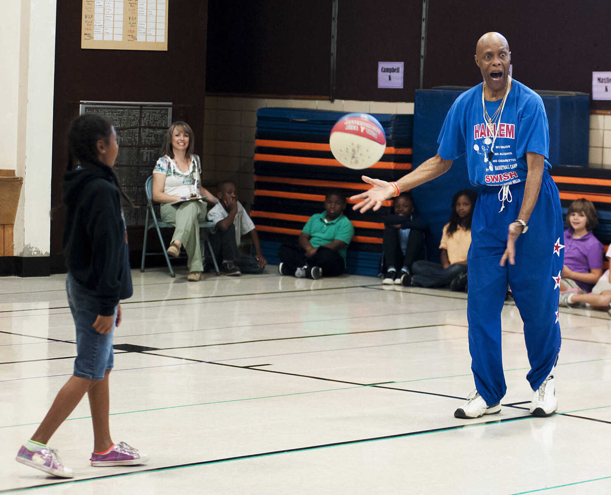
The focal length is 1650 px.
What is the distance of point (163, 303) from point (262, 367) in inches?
156

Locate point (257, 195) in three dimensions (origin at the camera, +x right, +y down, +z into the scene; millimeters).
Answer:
(-562, -608, 19116)

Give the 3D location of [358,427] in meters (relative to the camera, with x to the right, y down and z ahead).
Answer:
(0.25, 0.86, 7.89)

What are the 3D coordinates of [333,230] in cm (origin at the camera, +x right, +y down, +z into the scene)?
(30, -18, 1746)

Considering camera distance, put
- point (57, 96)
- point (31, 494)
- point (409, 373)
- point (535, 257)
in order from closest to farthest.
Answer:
point (31, 494)
point (535, 257)
point (409, 373)
point (57, 96)

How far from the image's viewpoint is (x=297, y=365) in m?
10.2

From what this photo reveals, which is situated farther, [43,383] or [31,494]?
[43,383]

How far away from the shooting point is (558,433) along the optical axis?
25.8 ft

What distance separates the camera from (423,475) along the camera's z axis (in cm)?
667

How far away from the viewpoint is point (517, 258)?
818 cm

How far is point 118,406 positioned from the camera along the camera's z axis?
827cm

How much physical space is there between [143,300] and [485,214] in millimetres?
6170

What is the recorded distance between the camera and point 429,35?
17730 millimetres

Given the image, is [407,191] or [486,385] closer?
[486,385]

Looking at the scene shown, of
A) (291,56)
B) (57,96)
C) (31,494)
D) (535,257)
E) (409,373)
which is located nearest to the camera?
(31,494)

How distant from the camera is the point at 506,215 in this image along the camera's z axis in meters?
8.13

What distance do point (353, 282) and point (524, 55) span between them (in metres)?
2.86

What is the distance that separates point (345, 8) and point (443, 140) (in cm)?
1053

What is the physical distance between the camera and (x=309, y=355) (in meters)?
10.7

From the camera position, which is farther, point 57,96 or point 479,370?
point 57,96

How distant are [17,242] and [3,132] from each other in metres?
1.06

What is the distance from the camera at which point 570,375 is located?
33.0 ft

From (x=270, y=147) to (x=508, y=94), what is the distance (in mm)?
10562
